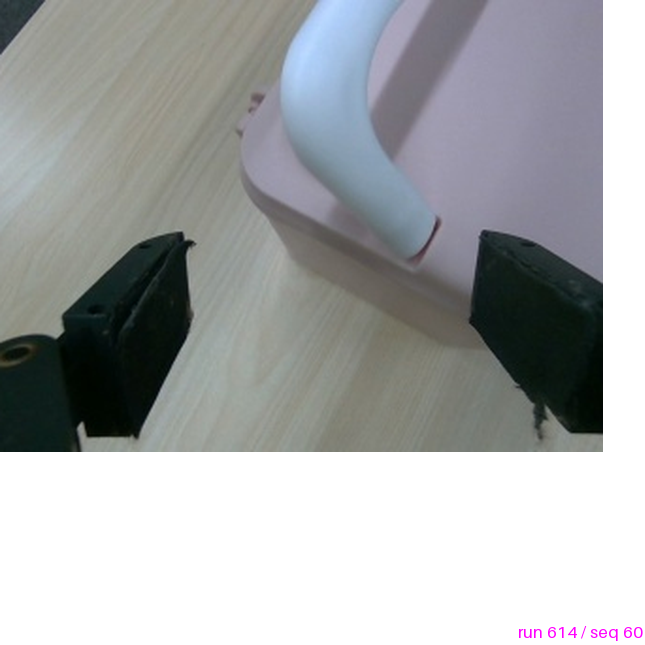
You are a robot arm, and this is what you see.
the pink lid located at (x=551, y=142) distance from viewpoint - 16.0 centimeters
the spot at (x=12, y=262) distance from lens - 31.2 centimeters
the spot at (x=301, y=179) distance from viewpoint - 17.4 centimeters
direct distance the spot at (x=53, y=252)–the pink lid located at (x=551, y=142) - 33.0 centimeters
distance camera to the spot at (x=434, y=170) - 15.9 centimeters
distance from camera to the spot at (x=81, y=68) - 36.0 centimeters
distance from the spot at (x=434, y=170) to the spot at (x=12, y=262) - 31.8 centimeters
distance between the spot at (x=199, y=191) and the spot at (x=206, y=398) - 14.9 centimeters
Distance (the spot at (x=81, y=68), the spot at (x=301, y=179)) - 29.5 centimeters
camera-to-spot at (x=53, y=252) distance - 31.1 centimeters
